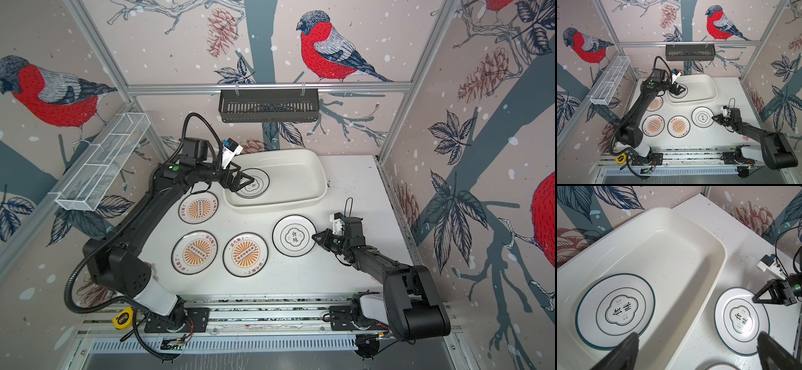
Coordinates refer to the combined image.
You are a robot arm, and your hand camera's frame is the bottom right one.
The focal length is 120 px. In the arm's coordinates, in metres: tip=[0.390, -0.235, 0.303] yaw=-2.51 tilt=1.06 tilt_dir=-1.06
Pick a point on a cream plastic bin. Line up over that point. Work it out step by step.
Cream plastic bin: at (675, 252)
Going straight down, the gripper lands at: (678, 348)
Error right in the picture ≈ -0.028 m
Error up in the picture ≈ 0.303 m
Picture right, in the arm's axes = (cos(yaw), sin(yaw)) = (cos(-2.51), sin(-2.51)) = (-0.807, -0.590)
Picture up, in the arm's axes = (-sin(yaw), cos(yaw)) = (0.590, -0.807)
Move = error right * picture right + error up * picture up = -0.028 * (-0.807, -0.590) + 0.303 * (0.590, -0.807) = (0.201, -0.228) m
New position = tip + move = (0.390, -0.235) + (0.201, -0.228) = (0.591, -0.463) m
Length of the move = sqrt(0.201^2 + (-0.228)^2) = 0.304 m
Lined up already (within 0.02 m)? 0.304 >= 0.02, so no
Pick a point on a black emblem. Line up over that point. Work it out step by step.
Black emblem: at (615, 310)
Going straight down, the gripper lands at: (678, 348)
Error right in the picture ≈ -0.165 m
Error up in the picture ≈ 0.082 m
Picture right, in the arm's axes = (cos(yaw), sin(yaw)) = (cos(-2.51), sin(-2.51)) = (-0.807, -0.590)
Picture up, in the arm's axes = (-sin(yaw), cos(yaw)) = (0.590, -0.807)
Move = error right * picture right + error up * picture up = -0.165 * (-0.807, -0.590) + 0.082 * (0.590, -0.807) = (0.182, 0.031) m
New position = tip + move = (0.390, -0.235) + (0.182, 0.031) = (0.572, -0.204) m
Length of the move = sqrt(0.182^2 + 0.031^2) = 0.185 m
Lined up already (within 0.02 m)? 0.185 >= 0.02, so no
